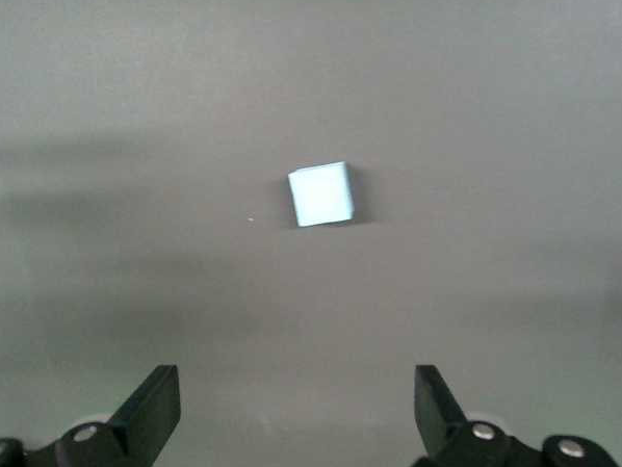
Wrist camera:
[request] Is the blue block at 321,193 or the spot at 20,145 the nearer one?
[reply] The blue block at 321,193.
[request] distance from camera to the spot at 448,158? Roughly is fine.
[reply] 476 mm.
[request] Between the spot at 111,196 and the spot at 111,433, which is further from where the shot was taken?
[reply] The spot at 111,196.
